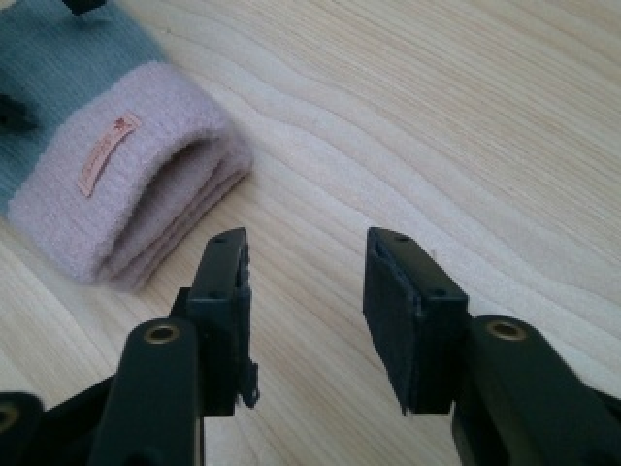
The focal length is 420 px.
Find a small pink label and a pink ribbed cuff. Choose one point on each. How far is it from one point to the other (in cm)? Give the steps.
Small pink label: pixel (127, 123), depth ≈ 14.6 cm
Pink ribbed cuff: pixel (107, 233), depth ≈ 13.9 cm
Difference in the image plane ≈ 3.8 cm
Depth difference = 14.6 - 13.9 = 0.7 cm
Straight-line distance = √(difference in the image plane² + depth difference²) = √(3.8² + 0.7²) = 3.9 cm
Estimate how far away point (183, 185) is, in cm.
16.0
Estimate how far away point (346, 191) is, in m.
0.175
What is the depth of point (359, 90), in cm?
19.0
